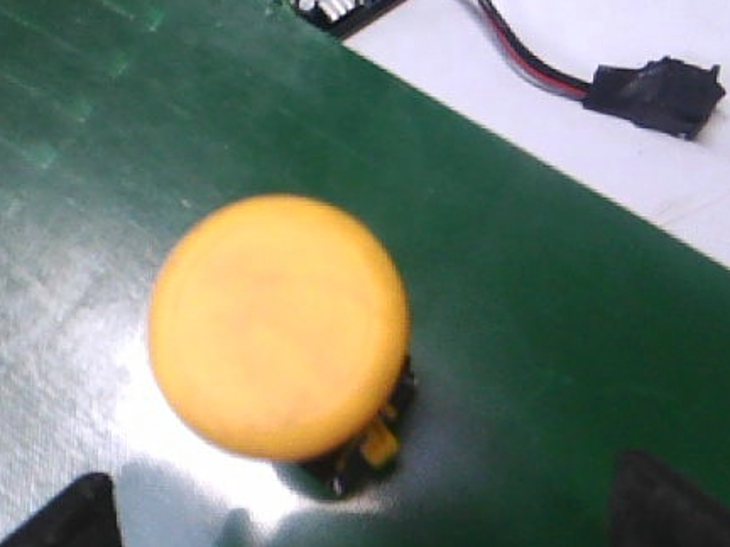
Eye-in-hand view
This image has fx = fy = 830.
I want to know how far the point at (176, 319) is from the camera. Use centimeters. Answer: approximately 12.6 centimetres
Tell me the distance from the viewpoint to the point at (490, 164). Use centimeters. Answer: approximately 20.3 centimetres
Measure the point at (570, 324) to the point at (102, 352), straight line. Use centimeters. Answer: approximately 10.8 centimetres
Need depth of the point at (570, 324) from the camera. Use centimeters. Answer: approximately 19.1 centimetres
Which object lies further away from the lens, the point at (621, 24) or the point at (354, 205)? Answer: the point at (621, 24)
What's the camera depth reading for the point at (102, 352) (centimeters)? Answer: approximately 19.1 centimetres
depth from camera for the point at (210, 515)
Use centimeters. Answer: approximately 18.0 centimetres
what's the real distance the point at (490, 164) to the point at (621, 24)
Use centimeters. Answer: approximately 12.6 centimetres
